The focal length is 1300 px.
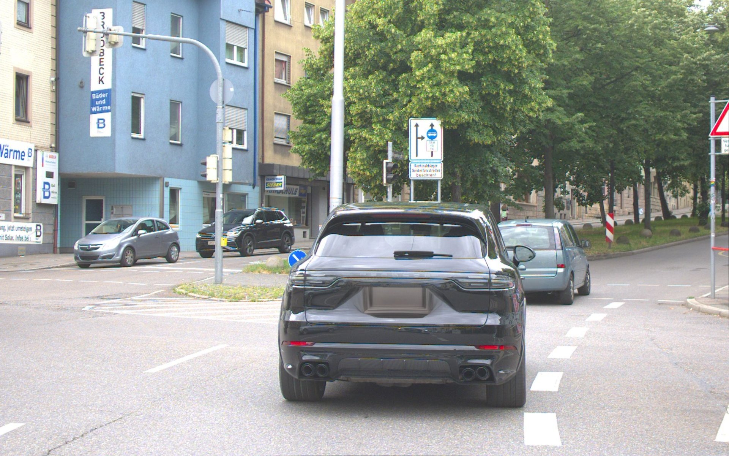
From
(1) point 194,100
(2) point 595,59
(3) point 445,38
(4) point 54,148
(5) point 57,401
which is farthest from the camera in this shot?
(1) point 194,100

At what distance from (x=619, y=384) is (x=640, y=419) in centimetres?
242

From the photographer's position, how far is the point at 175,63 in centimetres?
4860

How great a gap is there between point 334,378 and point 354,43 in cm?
2432

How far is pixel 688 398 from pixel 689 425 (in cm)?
176

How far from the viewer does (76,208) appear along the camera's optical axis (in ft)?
162

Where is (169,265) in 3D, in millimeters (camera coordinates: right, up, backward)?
(-5697, -1248, -38438)

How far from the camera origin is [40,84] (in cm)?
4464

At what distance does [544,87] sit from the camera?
3473 centimetres

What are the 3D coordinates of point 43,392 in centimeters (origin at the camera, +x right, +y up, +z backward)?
(-277, -146, -1130)

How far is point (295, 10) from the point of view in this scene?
2274 inches

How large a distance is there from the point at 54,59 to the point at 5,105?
3.83 meters

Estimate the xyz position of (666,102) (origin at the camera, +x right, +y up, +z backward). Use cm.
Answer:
(1129, 444, -4817)

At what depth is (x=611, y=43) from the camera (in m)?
41.6

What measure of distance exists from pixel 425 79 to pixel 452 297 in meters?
25.6

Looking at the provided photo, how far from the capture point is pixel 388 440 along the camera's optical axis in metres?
9.02

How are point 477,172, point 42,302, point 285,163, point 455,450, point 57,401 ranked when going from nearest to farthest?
point 455,450 < point 57,401 < point 42,302 < point 477,172 < point 285,163

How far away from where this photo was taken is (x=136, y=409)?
33.8 ft

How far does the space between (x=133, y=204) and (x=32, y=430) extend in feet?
131

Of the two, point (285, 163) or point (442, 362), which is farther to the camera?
point (285, 163)

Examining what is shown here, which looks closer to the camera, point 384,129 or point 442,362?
point 442,362

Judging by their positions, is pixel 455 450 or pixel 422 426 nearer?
pixel 455 450

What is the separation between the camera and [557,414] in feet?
34.3
